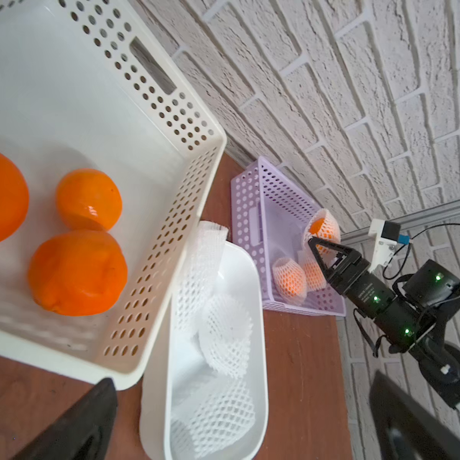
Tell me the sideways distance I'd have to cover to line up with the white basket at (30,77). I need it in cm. left: 22.7 centimeters
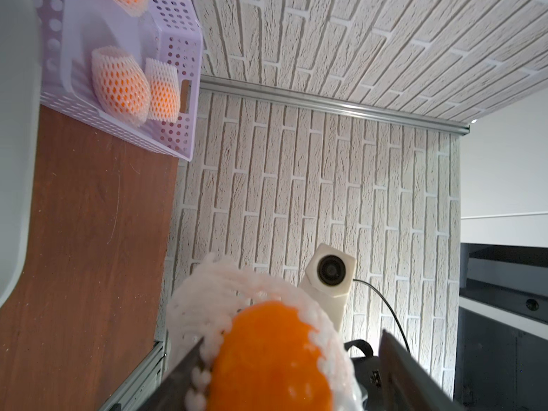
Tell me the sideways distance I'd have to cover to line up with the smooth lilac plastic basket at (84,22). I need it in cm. left: 26.7 centimeters
